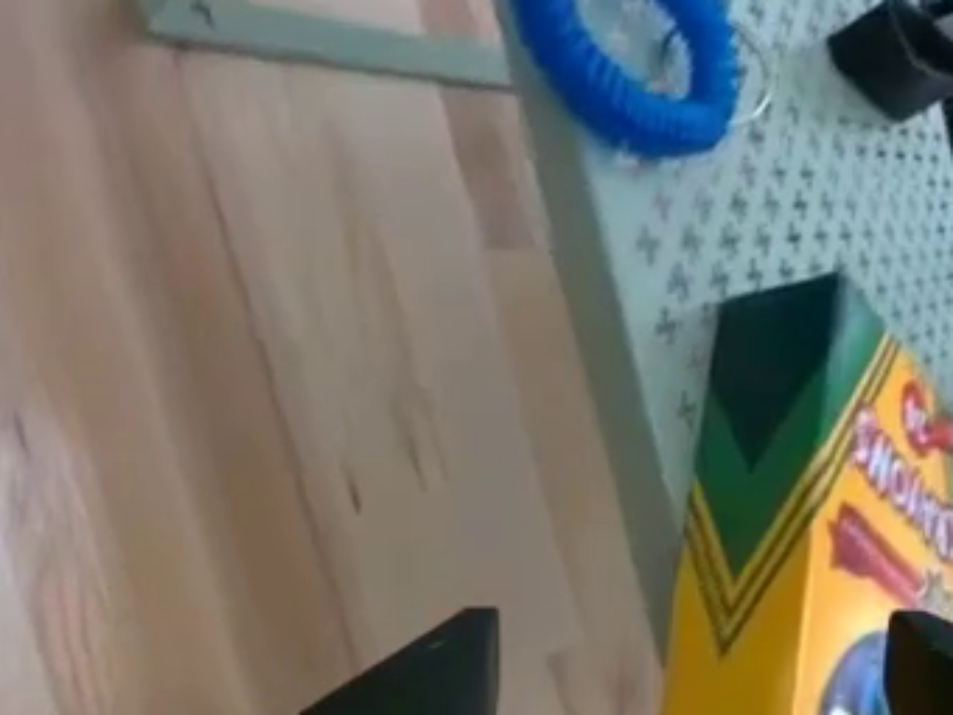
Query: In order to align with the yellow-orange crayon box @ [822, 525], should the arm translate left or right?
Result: right
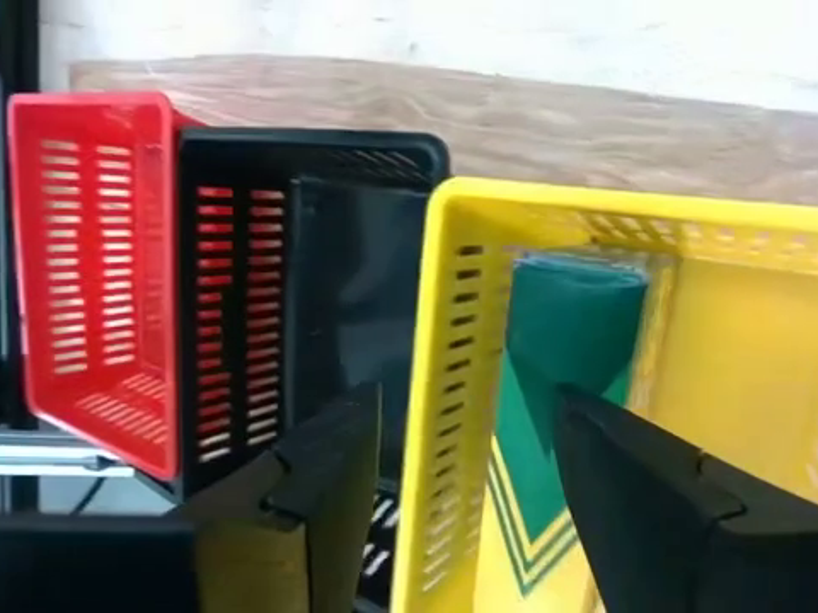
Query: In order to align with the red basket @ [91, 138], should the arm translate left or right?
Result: left
